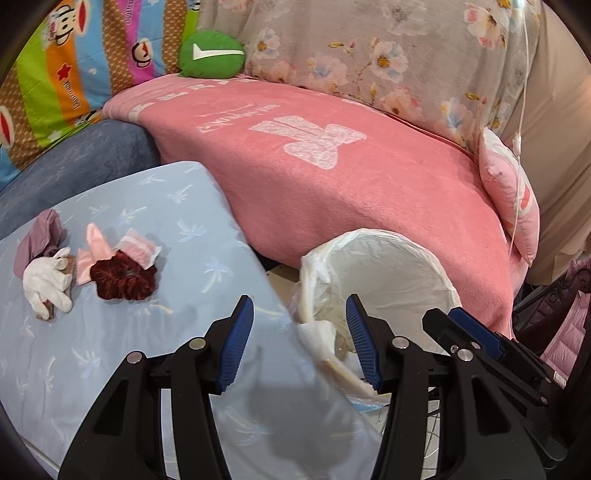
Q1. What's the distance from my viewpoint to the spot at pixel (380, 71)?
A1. About 0.666 metres.

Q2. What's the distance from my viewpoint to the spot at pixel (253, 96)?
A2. About 0.650 metres.

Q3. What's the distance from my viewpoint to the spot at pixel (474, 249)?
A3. About 0.337 metres.

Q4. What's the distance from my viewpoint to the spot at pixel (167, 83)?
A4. About 0.700 metres.

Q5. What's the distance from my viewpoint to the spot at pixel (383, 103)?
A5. About 0.773 metres.

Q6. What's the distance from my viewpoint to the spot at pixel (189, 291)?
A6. About 0.238 metres.

